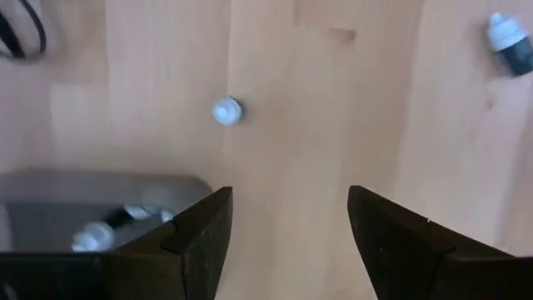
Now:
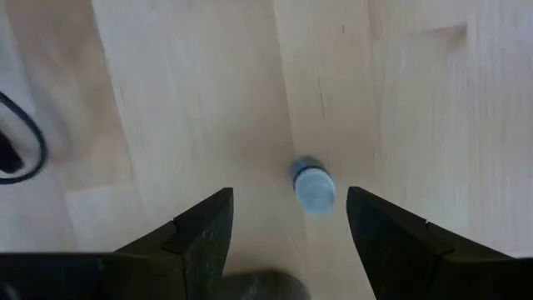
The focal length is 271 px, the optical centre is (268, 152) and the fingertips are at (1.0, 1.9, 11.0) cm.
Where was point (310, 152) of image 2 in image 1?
[236, 93]
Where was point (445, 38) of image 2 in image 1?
[340, 37]
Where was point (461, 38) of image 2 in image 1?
[351, 41]
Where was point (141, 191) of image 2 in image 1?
[111, 96]
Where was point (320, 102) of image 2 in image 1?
[250, 59]
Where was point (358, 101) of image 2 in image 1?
[276, 64]
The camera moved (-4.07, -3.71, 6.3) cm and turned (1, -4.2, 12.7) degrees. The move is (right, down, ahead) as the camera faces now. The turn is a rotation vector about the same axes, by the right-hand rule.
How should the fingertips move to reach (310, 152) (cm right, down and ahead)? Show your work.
Same point in image 1: (236, 93)
Lens distortion: small
With the camera's turn undone = (236, 93) rotated by (-1, 4.2, -12.7) degrees = (244, 105)
Shift in x = 244 - 310 = -66 px
Pixels from centre = 244 - 268 = -24 px
Depth = (focal length * move right - pixels from centre * move ahead) / shift = (271 * (-4.07) - (-24) * 6.3) / (-66) = (-1102.97 - (-151.2)) / (-66) = -951.77 / (-66) = 14.4 cm
Right of the camera = (x - centre x) * depth / focal length = (310 - 268) * 14.4 / 271 = 2.2 cm
Down from the camera = (y - centre y) * depth / focal length = (152 - 152) * 14.4 / 271 = 0.0 cm
From the fingertips = (right, down, depth) - fingertips = (2.2, 0.0, 14.4) - (1.0, 1.9, 11.0) = (1.2, -1.9, 3.4) cm
Would closing now pinch that exact spot? no
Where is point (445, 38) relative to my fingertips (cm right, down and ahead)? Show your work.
Same point in image 1: (340, 37)
Lens distortion: small
With the camera's turn undone = (340, 37) rotated by (-1, 4.2, -12.7) degrees = (334, 25)
Shift in x = 334 - 445 = -111 px
Pixels from centre = 334 - 268 = 66 px
Depth = (focal length * move right - pixels from centre * move ahead) / shift = (271 * (-4.07) - 66 * 6.3) / (-111) = (-1102.97 - 415.8) / (-111) = -1518.77 / (-111) = 13.7 cm
Right of the camera ~ 9.1 cm
Down from the camera ~ -5.9 cm
From the fingertips = (right, down, depth) - fingertips = (9.1, -5.9, 13.7) - (1.0, 1.9, 11.0) = (8.1, -7.8, 2.7) cm
Would closing now pinch that exact spot? no
